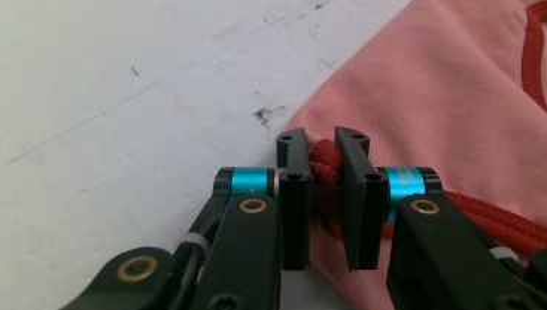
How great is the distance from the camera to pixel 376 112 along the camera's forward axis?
103mm

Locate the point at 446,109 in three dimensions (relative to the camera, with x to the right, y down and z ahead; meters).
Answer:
(0.055, -0.015, 0.100)

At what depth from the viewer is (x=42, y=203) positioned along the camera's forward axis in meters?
0.11

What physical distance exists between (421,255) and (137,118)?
0.11m

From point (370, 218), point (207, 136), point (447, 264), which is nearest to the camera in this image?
point (447, 264)

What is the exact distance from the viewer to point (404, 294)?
0.07 m

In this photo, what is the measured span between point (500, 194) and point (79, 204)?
5.13 inches

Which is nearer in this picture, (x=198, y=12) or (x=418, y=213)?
(x=418, y=213)

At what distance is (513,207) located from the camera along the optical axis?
0.09 metres

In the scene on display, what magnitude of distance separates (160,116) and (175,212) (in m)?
0.04

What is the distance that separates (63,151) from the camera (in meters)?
0.12

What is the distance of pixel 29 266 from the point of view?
0.10m

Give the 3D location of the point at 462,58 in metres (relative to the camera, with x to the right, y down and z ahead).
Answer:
(0.065, -0.033, 0.108)

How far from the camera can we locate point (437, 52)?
0.11m

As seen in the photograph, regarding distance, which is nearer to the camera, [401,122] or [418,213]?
[418,213]

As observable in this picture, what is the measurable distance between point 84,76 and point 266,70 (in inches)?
2.98

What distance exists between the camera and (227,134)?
0.12 m

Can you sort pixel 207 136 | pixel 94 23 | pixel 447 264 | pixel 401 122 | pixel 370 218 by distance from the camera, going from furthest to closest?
pixel 94 23, pixel 207 136, pixel 401 122, pixel 370 218, pixel 447 264

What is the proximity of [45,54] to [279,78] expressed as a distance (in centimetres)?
10.2

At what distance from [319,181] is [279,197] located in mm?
18

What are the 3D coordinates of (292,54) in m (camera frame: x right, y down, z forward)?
(0.009, -0.046, 0.148)

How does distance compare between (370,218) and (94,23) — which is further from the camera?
(94,23)

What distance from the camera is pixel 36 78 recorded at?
137 millimetres
